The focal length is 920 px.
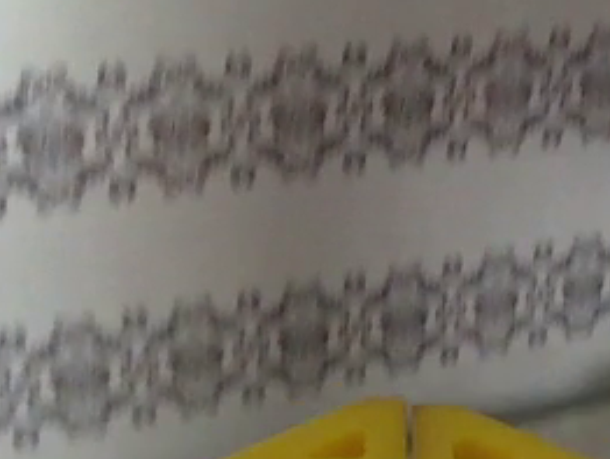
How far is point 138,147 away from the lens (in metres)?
0.455

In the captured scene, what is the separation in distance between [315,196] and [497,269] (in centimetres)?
12.6

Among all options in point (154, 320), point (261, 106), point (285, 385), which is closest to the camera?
point (261, 106)

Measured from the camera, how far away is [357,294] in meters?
0.524

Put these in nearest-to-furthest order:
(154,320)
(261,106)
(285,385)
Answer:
(261,106) < (154,320) < (285,385)

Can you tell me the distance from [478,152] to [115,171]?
0.638 ft

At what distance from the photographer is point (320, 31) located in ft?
1.479

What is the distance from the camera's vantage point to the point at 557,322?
22.45 inches

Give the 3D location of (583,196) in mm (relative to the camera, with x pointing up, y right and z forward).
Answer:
(19, 166, 535)

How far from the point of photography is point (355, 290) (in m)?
0.522

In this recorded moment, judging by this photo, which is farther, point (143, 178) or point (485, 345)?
point (485, 345)

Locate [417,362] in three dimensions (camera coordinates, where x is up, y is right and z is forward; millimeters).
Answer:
(-78, 68, 555)

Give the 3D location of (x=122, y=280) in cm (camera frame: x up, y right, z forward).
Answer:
(-2.5, -9.1, 48.4)

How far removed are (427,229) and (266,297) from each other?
96mm

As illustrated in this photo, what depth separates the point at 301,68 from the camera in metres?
0.457

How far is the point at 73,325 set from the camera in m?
0.488

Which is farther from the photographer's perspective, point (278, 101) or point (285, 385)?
point (285, 385)

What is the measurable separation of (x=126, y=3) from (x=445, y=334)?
0.268 meters

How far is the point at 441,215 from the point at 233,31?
0.525 ft

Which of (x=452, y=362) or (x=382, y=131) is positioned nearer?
(x=382, y=131)

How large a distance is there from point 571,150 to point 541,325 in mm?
116

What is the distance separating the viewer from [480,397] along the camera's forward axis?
1.897ft

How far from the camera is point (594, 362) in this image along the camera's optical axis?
593 mm
